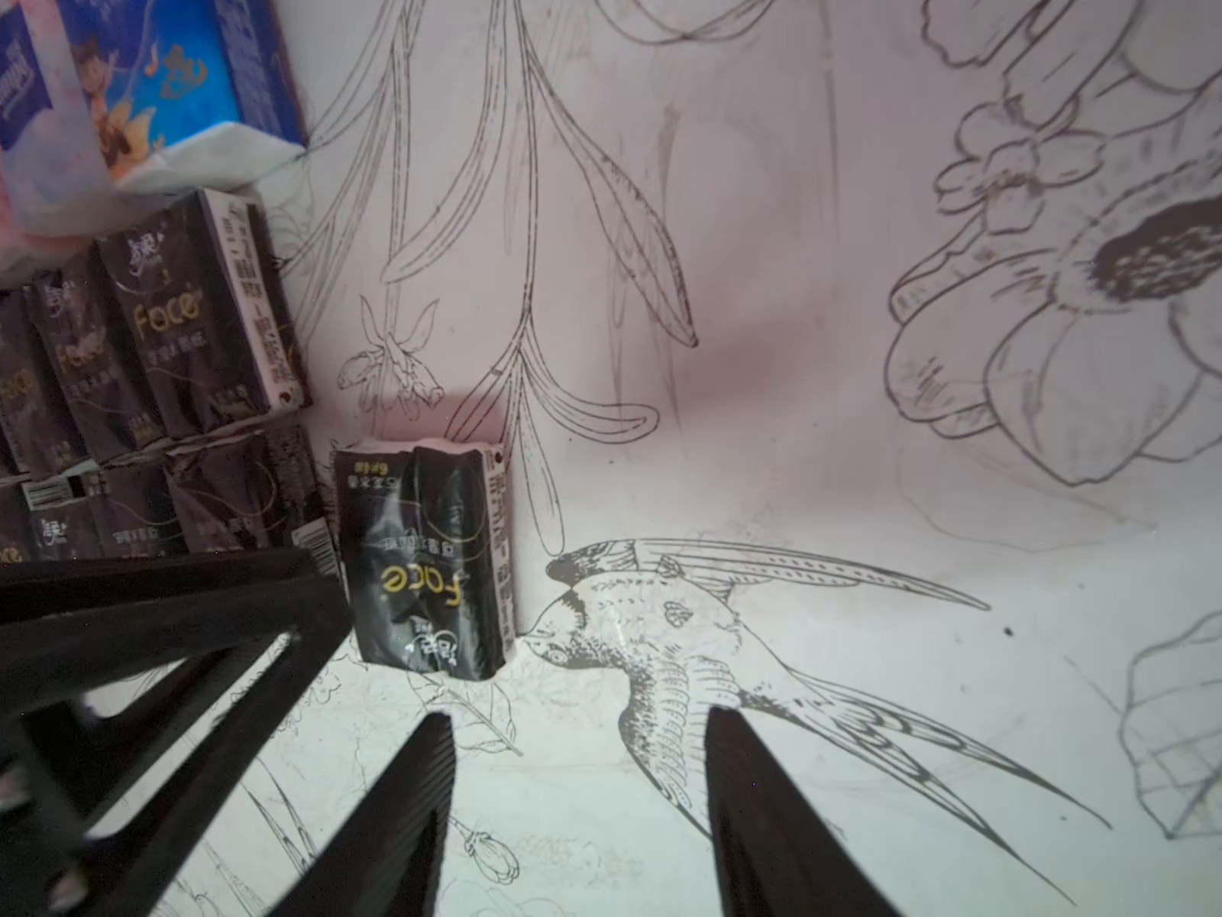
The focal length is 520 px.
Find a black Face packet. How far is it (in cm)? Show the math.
Pixel: (182, 265)
Edge pixels: (132, 334), (267, 294)
Apparent span = √((267 − 132)² + (334 − 294)²) = 141 px
Physical span ≈ 4.5 cm
Distance from the camera = focal length × physical span / apparent span = 520 × 4.5 / 141 = 16.6 cm
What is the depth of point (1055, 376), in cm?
10.5
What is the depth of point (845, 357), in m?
0.118
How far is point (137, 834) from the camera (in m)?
0.097
